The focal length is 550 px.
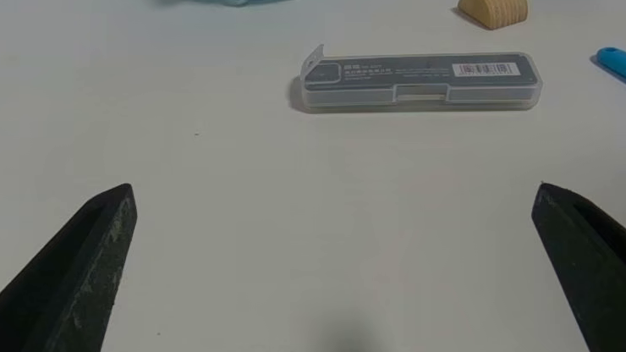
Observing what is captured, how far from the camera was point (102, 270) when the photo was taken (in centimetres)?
9.8

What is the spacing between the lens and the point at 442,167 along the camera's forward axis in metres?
0.263

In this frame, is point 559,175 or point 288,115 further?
point 288,115

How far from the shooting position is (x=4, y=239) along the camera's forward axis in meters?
0.238

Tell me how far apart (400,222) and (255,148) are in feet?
0.280

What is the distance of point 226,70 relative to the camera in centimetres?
33.3

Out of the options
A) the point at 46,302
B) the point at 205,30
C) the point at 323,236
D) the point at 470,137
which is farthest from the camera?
the point at 205,30

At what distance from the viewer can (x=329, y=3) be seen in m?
0.393

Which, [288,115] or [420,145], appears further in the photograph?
[288,115]

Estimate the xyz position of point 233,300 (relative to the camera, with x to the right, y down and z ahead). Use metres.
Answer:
(-0.032, 0.049, 0.211)

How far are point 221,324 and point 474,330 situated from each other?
0.308ft

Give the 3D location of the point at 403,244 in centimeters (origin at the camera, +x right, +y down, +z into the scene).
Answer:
(3.7, 2.9, 22.9)

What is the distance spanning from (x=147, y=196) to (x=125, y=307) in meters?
0.062

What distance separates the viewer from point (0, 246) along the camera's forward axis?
23.4 centimetres

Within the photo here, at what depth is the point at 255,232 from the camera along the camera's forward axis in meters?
0.237

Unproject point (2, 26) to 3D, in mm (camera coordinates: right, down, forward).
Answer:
(-226, -108, 389)

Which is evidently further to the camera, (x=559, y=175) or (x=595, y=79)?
(x=595, y=79)

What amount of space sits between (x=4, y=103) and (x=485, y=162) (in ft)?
0.892

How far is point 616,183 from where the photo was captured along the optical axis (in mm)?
253

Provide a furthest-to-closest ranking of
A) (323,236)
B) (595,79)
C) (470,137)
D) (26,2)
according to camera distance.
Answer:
(26,2) > (595,79) > (470,137) > (323,236)

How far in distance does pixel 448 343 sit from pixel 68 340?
0.148m

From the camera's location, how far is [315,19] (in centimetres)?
37.7

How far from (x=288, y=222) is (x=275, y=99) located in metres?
0.093
